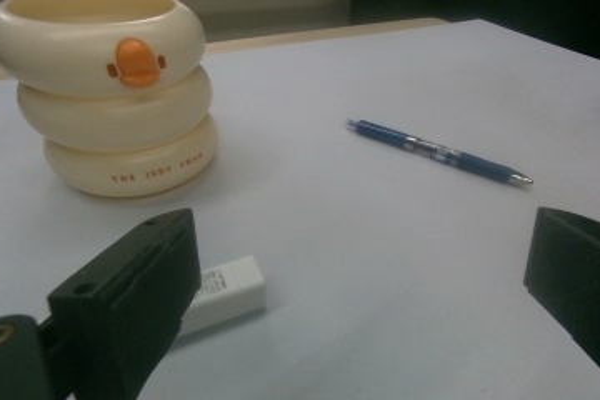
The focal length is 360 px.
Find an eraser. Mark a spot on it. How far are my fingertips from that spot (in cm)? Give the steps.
Where the fingertips would meet: at (357, 224), depth: about 11.4 cm
Eraser: at (224, 292), depth: about 15.7 cm
Ahead = object depth - fingertip depth = 15.7 - 11.4 = 4.3 cm
Right of the fingertips: about -5.4 cm
Down from the fingertips: about 3.3 cm
Distance = sqrt(ahead^2 + right^2 + down^2) = sqrt(4.3^2 + (-5.4)^2 + 3.3^2) = 7.7 cm
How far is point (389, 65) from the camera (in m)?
0.433
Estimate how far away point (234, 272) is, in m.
0.164
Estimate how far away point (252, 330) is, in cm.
16.5
